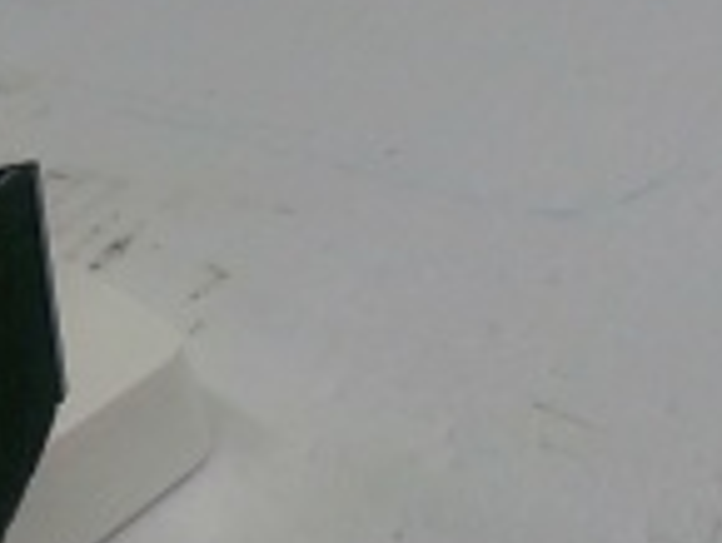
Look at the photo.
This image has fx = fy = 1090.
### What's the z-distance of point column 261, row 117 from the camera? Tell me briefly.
The camera is separated from point column 261, row 117 by 34.2 cm.

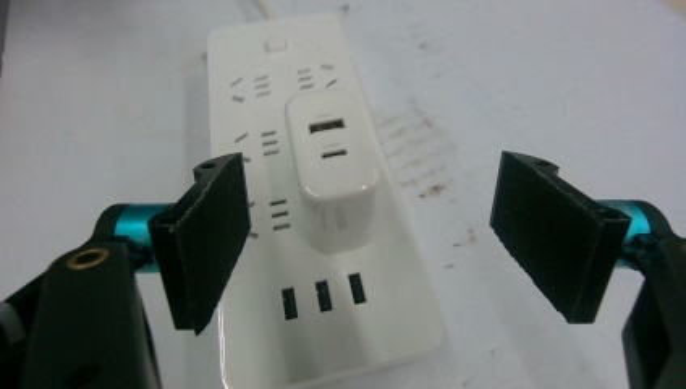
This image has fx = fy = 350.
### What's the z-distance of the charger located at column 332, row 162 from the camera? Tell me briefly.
The camera is separated from the charger located at column 332, row 162 by 11.7 cm.

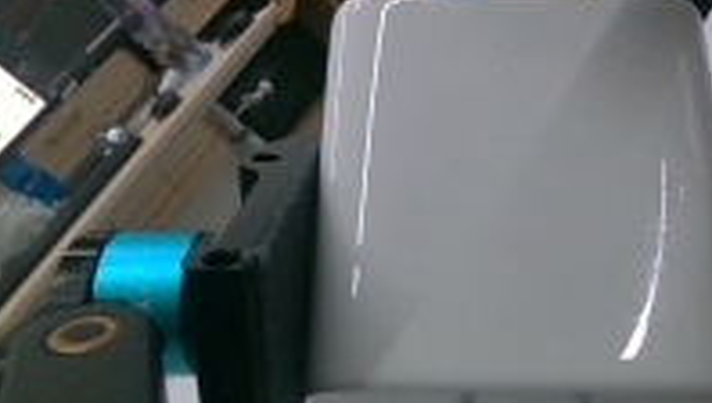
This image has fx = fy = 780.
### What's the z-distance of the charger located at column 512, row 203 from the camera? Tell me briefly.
The camera is separated from the charger located at column 512, row 203 by 7.7 cm.

